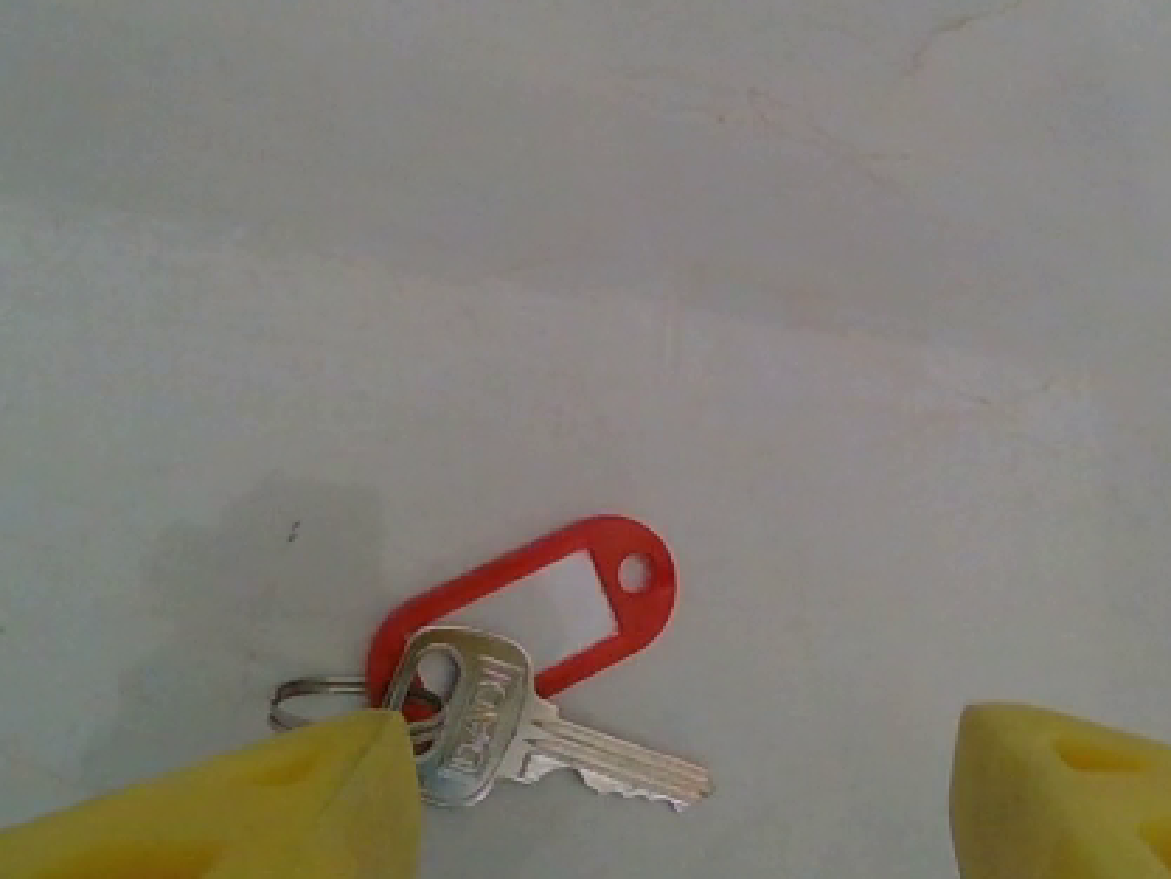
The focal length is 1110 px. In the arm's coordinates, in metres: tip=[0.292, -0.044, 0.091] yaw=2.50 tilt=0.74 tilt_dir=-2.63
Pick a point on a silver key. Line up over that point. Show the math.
Silver key: pixel (504, 731)
Spot straight below the gripper: (509, 690)
Gap right in the picture ≈ 0.000 m
Gap up in the picture ≈ -0.006 m
Picture right, in the arm's axes = (cos(yaw), sin(yaw)) = (cos(2.50), sin(2.50)) = (-0.801, 0.598)
Picture up, in the arm's axes = (-sin(yaw), cos(yaw)) = (-0.598, -0.801)
Move = gap right · picture right + gap up · picture up = 0.000 · (-0.801, 0.598) + (-0.006) · (-0.598, -0.801) = (0.004, 0.005) m
Goal = tip + move = (0.292, -0.044) + (0.004, 0.005) = (0.296, -0.039) m
Length of the move = √(0.004² + 0.005²) = 0.006 m
Lined up to begin with (within 0.02 m)? 0.006 < 0.02, so yes
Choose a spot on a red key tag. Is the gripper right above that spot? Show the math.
Red key tag: pixel (636, 568)
Spot straight below the gripper: (509, 690)
Gap right in the picture ≈ 0.020 m
Gap up in the picture ≈ 0.018 m
Picture right, in the arm's axes = (cos(yaw), sin(yaw)) = (cos(2.50), sin(2.50)) = (-0.801, 0.598)
Picture up, in the arm's axes = (-sin(yaw), cos(yaw)) = (-0.598, -0.801)
Move = gap right · picture right + gap up · picture up = 0.020 · (-0.801, 0.598) + 0.018 · (-0.598, -0.801) = (-0.027, -0.002) m
Goal = tip + move = (0.292, -0.044) + (-0.027, -0.002) = (0.265, -0.046) m
Length of the move = √((-0.027)² + (-0.002)²) = 0.027 m
Lined up (within 0.02 m)? 0.027 ≥ 0.02, so no
